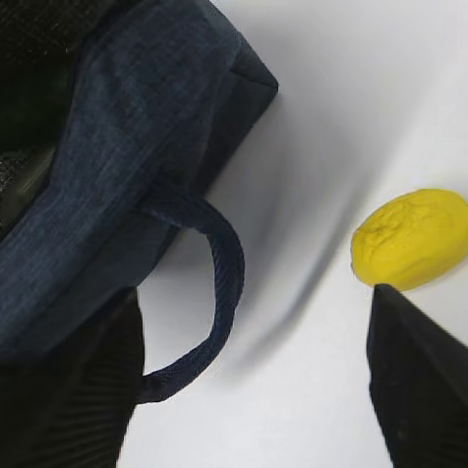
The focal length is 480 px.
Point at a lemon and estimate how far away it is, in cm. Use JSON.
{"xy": [417, 236], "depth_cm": 24.4}
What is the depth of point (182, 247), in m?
0.342
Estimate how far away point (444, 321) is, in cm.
27.0
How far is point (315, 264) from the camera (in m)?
0.303
